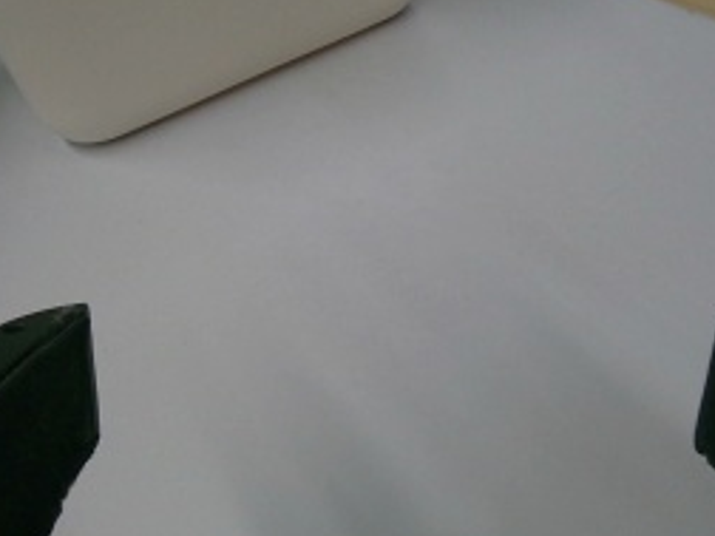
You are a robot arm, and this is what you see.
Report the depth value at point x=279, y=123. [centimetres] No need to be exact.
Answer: roughly 33 centimetres
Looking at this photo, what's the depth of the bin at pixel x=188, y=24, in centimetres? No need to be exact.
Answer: roughly 31 centimetres
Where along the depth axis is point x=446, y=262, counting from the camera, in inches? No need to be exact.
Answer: roughly 10 inches
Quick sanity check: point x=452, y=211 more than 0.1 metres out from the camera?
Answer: yes
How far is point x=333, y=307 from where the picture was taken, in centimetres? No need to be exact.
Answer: roughly 24 centimetres
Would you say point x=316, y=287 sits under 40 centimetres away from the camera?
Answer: yes
